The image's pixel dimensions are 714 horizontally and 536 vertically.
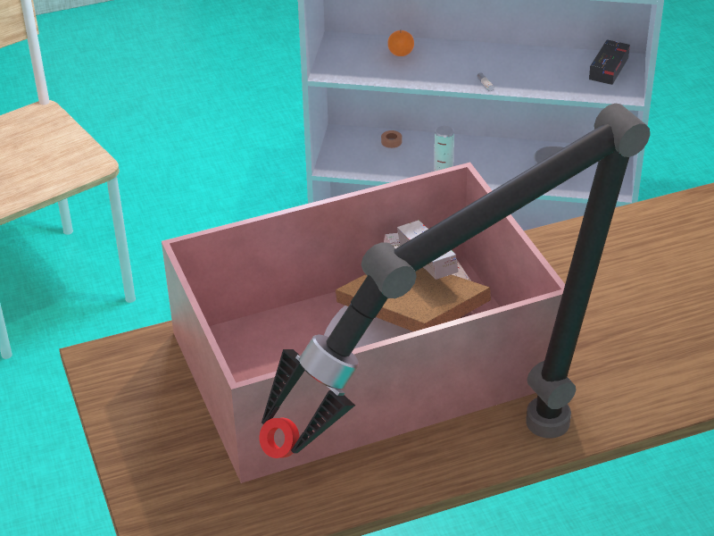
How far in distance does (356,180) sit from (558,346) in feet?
5.524

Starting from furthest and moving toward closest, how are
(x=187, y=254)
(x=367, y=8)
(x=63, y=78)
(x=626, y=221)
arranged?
1. (x=63, y=78)
2. (x=367, y=8)
3. (x=626, y=221)
4. (x=187, y=254)

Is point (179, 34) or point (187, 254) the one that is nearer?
point (187, 254)

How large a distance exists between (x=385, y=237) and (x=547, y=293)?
1.301 ft

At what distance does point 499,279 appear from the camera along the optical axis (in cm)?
275.7

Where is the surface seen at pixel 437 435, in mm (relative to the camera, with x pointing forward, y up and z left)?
(2546, -288, -139)

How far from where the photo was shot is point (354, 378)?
2.421 meters

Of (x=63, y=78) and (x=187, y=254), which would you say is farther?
(x=63, y=78)

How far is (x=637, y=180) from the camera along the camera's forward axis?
3887 mm

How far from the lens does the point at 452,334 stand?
2.445 metres

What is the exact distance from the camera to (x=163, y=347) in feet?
8.944

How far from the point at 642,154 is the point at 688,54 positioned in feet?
4.535

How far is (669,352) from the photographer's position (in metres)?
2.693

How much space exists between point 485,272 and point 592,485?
1005mm

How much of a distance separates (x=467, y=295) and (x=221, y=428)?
0.488 meters

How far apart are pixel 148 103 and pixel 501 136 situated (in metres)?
1.338

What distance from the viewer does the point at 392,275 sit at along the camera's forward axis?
83.54 inches

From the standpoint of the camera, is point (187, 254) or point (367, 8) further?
point (367, 8)

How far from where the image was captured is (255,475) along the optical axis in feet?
8.116

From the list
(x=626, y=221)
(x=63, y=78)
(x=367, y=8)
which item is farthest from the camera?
(x=63, y=78)

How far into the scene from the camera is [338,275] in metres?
2.811

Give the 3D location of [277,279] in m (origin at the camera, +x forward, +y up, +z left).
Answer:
(2.757, -0.021, 0.149)

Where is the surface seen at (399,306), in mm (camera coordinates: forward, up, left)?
(2594, -68, -74)
